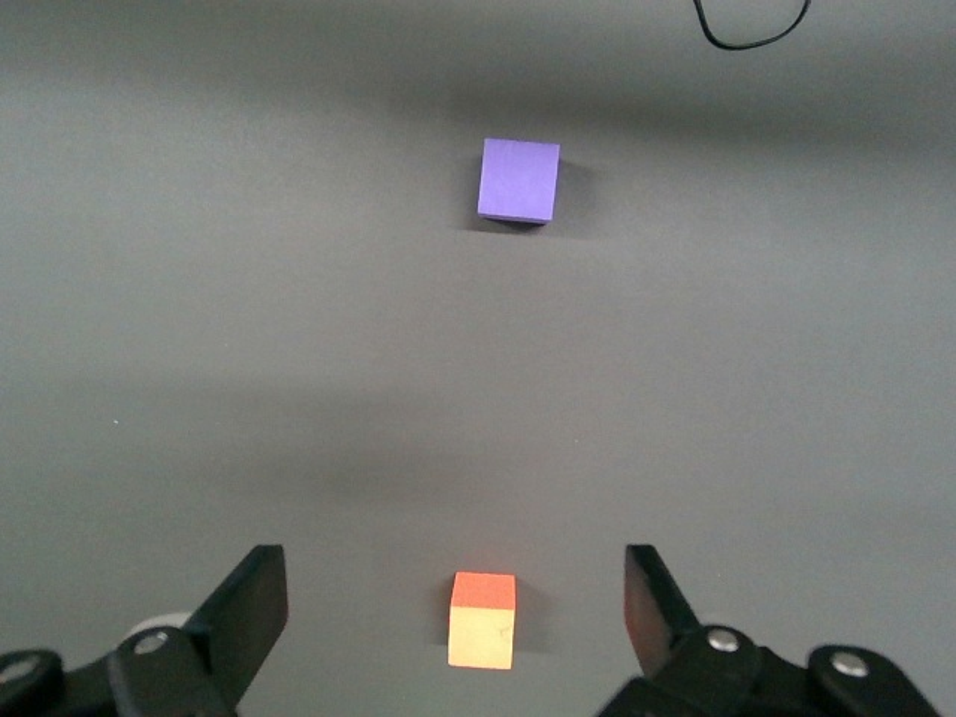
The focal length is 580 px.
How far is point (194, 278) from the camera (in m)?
0.553
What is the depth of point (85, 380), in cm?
57.5
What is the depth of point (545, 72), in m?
0.507
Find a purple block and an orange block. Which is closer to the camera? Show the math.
Purple block: pixel (517, 179), depth ~ 46.7 cm
Orange block: pixel (481, 622), depth ~ 53.3 cm
Comparison: 46.7 < 53.3
Closer to the camera: purple block
